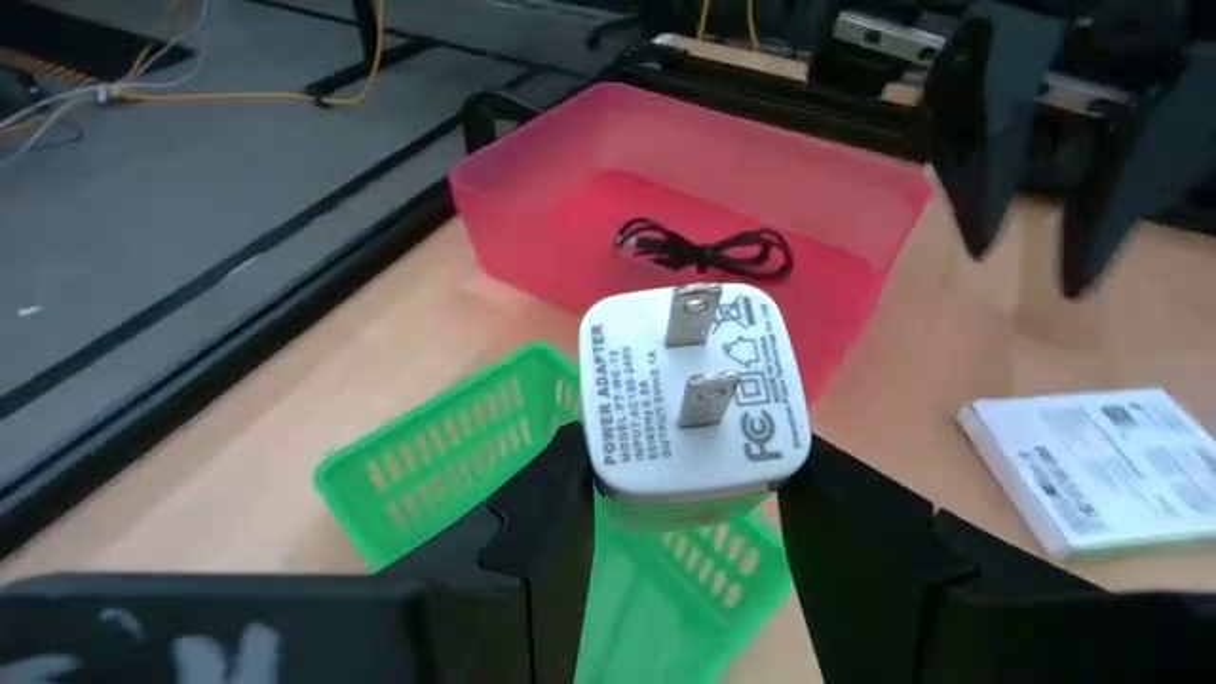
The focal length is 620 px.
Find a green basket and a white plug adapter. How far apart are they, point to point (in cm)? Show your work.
Green basket: pixel (690, 586), depth ≈ 25.6 cm
White plug adapter: pixel (694, 398), depth ≈ 7.9 cm
Difference in the image plane ≈ 9.5 cm
Depth difference = 25.6 - 7.9 = 17.7 cm
Distance = √(difference in the image plane² + depth difference²) = √(9.5² + 17.7²) = 20.1 cm
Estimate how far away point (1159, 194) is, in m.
0.186
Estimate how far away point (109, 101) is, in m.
2.336
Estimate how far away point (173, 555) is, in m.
0.257
